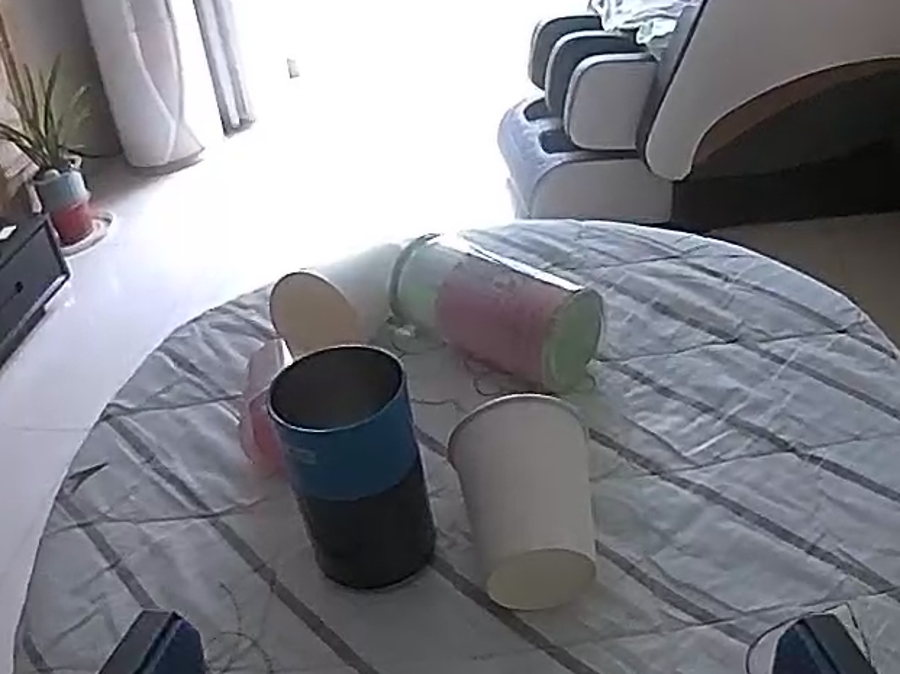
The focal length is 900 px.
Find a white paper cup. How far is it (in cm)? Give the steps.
Location: (519, 452)
Opposite edges: (504, 398), (561, 603)
Apparent span = sqrt((561 - 504)**2 + (603 - 398)**2) = 213 px
Actual span ~ 10.4 cm
Distance from the camera = focal length * actual span / apparent span = 900 * 10.4 / 213 = 43.9 cm
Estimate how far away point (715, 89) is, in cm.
180.1
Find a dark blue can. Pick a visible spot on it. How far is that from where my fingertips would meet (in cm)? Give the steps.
Where the fingertips would meet: pixel (493, 642), depth ~ 12.9 cm
Dark blue can: pixel (367, 531), depth ~ 42.1 cm
Forward = object depth - fingertip depth = 42.1 - 12.9 = 29.2 cm
Right of the fingertips ~ -5.8 cm
Down from the fingertips ~ 2.8 cm
Total distance = sqrt(forward**2 + right**2 + down**2) = sqrt(29.2**2 + (-5.8)**2 + 2.8**2) = 29.9 cm
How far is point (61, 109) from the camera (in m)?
2.370
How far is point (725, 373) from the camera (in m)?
0.551
